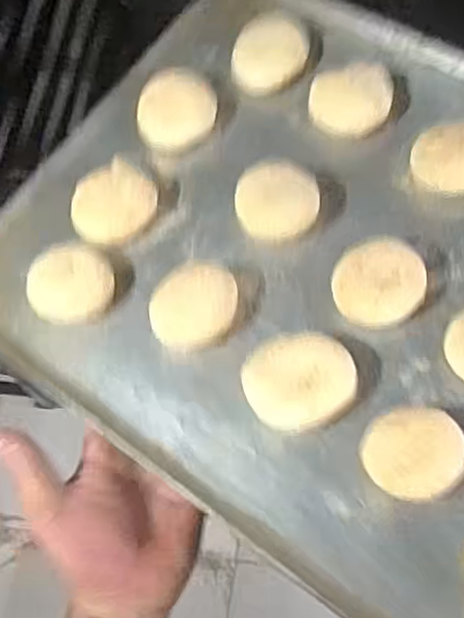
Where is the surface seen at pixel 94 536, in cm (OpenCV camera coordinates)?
(-8.2, 13.6, 40.0)

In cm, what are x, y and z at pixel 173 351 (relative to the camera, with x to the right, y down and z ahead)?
(-3.6, 2.6, 42.0)

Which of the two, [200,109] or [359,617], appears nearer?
[359,617]

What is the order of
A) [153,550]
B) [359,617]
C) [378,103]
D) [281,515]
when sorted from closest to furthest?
[359,617] < [281,515] < [153,550] < [378,103]

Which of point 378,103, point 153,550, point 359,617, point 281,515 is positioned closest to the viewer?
point 359,617

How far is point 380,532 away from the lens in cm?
34.5

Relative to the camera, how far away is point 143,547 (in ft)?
1.33

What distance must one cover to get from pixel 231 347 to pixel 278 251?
0.229 ft

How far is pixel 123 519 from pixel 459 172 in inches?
11.68

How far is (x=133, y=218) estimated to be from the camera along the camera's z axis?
1.508 ft

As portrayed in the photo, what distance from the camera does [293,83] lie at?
1.630ft

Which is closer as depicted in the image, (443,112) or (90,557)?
(90,557)

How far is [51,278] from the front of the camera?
1.429ft

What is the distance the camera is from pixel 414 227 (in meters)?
0.42

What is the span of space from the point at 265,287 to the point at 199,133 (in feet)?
0.42

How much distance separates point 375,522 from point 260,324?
139 millimetres

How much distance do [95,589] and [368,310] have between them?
9.02 inches

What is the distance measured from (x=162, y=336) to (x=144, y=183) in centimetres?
11.0

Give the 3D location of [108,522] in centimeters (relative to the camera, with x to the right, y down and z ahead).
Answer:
(-7.5, 12.9, 40.7)

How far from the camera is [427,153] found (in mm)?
431

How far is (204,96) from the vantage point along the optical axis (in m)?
0.48

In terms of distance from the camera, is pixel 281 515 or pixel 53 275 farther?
pixel 53 275

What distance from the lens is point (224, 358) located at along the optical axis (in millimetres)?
415
